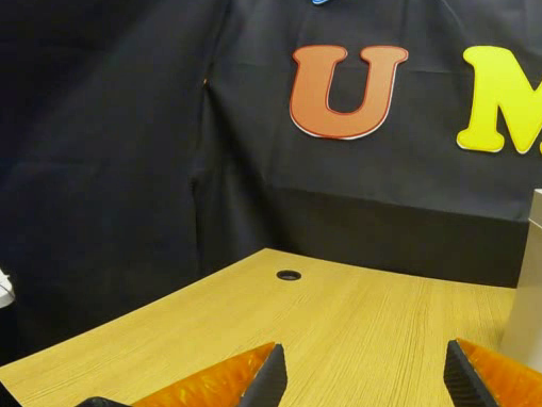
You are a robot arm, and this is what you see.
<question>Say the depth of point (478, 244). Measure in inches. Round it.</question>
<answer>about 24 inches</answer>
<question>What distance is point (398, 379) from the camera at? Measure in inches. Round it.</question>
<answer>about 13 inches</answer>
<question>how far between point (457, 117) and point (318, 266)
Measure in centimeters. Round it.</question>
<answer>about 49 centimeters</answer>
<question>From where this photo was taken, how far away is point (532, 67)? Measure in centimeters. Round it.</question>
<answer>about 54 centimeters</answer>
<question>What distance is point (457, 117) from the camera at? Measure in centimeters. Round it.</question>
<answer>about 64 centimeters</answer>
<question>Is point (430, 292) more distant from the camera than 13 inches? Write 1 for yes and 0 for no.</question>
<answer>1</answer>
